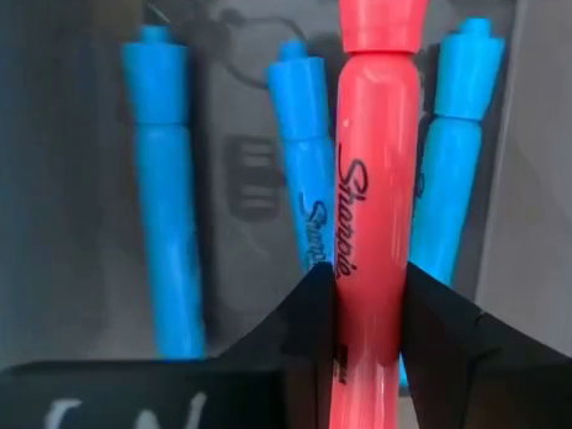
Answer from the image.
What would you say the width of the cap seen at 471,49 is? (in m) Round it.
0.02
Give me the longest visible dimension of the cap seen at 471,49. (in m) Round it.
0.03
Now find how far the cap seen at 471,49 is from the red marker seen at 384,12. (in m) Round it.
0.05
